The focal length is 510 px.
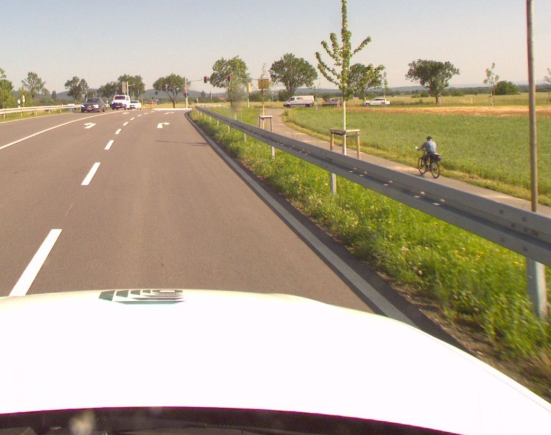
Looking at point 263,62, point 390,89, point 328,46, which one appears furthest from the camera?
point 390,89

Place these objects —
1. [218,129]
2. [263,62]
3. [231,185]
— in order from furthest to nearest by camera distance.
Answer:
1. [263,62]
2. [218,129]
3. [231,185]

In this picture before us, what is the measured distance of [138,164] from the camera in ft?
36.5

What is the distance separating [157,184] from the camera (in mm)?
8838

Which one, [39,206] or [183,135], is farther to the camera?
[183,135]

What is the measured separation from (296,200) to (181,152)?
6.73 m

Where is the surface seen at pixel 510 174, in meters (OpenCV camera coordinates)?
(8.55, -1.85, 22.86)

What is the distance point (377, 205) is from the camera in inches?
241

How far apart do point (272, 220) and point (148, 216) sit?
5.04ft

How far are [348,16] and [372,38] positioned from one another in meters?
0.95

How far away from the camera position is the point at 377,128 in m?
46.0

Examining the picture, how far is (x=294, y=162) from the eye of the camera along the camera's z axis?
996 centimetres

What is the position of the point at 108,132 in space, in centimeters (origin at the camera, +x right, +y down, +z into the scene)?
(-681, -323, 2033)

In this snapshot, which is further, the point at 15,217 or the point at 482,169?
the point at 482,169

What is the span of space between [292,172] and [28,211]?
15.4 feet

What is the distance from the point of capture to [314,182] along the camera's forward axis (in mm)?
8556

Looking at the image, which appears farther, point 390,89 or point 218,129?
point 390,89

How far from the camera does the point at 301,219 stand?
6.82m

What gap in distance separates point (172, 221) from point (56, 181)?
362 centimetres

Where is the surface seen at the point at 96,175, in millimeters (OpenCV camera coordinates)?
(-3398, -678, 9474)

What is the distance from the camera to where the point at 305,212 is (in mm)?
7294

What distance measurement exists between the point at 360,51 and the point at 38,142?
10237mm

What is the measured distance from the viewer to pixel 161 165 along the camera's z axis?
11.0 m
